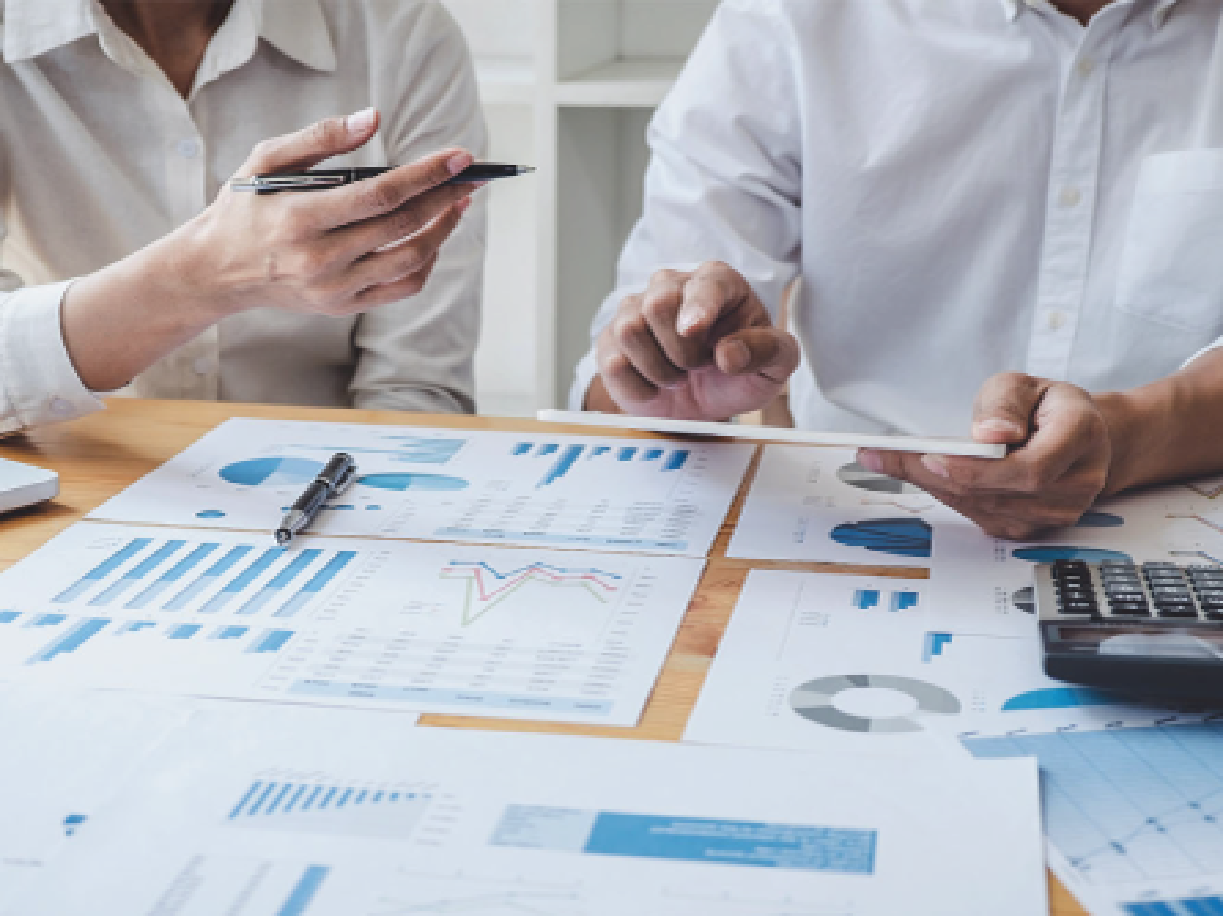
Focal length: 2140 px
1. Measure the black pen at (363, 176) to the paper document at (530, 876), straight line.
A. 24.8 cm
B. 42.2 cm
B.
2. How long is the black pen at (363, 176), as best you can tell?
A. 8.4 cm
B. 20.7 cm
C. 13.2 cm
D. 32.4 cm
C.
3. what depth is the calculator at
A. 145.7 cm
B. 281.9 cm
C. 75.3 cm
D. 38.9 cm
C.
